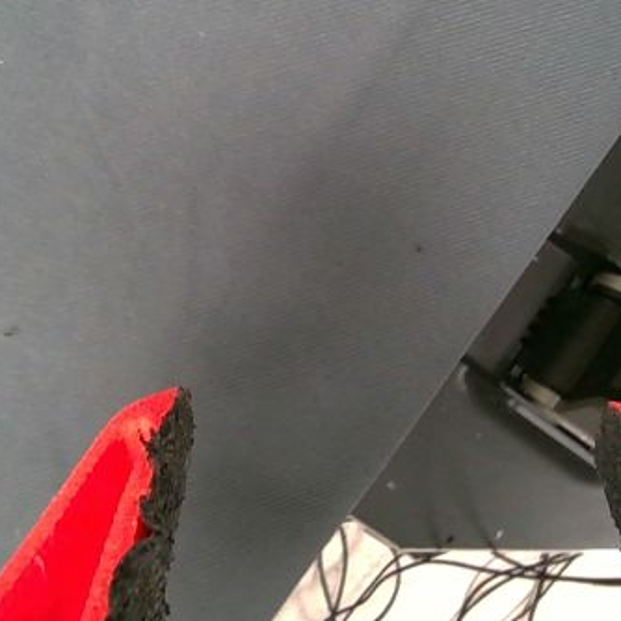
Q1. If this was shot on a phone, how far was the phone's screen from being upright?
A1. 76 degrees.

